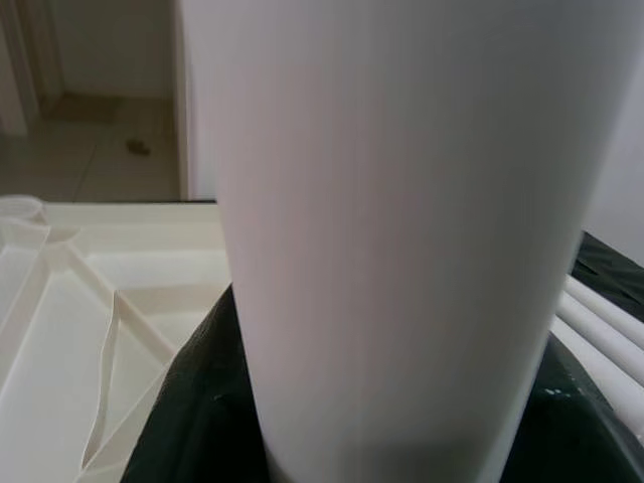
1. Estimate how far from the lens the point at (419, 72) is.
It's 3.9cm away.
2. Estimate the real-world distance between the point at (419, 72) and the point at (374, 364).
They're about 3.6cm apart.
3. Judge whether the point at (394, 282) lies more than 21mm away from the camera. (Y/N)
Y
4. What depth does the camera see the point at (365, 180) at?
Maybe 4.4cm.
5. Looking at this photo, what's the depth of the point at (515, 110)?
Somewhere near 4.0cm.
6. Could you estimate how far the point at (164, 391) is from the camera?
It's about 6.0cm away.
